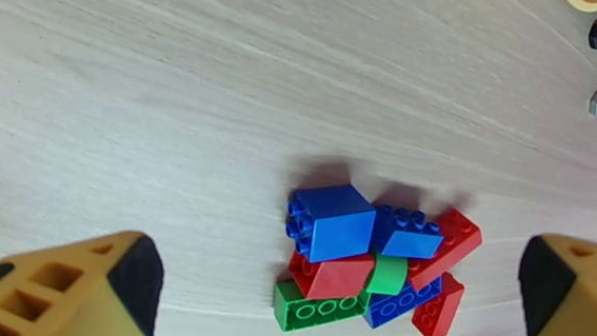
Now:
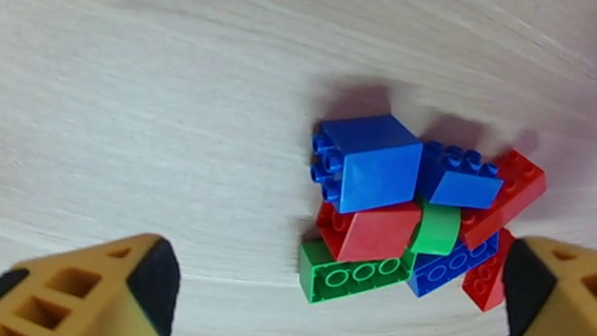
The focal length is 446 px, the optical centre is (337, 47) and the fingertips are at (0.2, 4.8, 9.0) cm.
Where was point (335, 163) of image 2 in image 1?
[306, 225]
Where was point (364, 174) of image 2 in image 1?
[330, 232]
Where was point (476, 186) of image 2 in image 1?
[420, 242]
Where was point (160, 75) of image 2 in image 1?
[170, 154]
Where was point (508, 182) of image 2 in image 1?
[447, 237]
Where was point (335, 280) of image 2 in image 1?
[304, 313]
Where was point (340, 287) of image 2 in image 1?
[308, 319]
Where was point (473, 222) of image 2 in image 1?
[418, 269]
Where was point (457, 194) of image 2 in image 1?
[404, 247]
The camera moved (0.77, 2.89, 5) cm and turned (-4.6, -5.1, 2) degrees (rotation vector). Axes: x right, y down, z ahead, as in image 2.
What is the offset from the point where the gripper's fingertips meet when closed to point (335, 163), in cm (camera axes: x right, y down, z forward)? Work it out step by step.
Same point in image 1: (306, 225)
Lens distortion: too large to triangulate
Estimated depth ≈ 18.1 cm
Right of the camera = (x − centre x) × depth ÷ focal length = (335 − 337) × 18.1 ÷ 446 = -0.1 cm
Down from the camera = (y − centre y) × depth ÷ focal length = (163 − 47) × 18.1 ÷ 446 = 4.7 cm
From the fingertips = (right, down, depth) − fingertips = (-0.1, 4.7, 18.1) − (0.2, 4.8, 9.0) = (-0.3, -0.1, 9.1) cm
Between the fingers? no
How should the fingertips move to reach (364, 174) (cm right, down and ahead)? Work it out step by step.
Same point in image 1: (330, 232)
Lens distortion: too large to triangulate
Estimated depth ≈ 18.4 cm
Right of the camera ≈ 1.2 cm
Down from the camera ≈ 5.4 cm
From the fingertips = (right, down, depth) − fingertips = (1.2, 5.4, 18.4) − (0.2, 4.8, 9.0) = (1.0, 0.6, 9.4) cm
Between the fingers? no
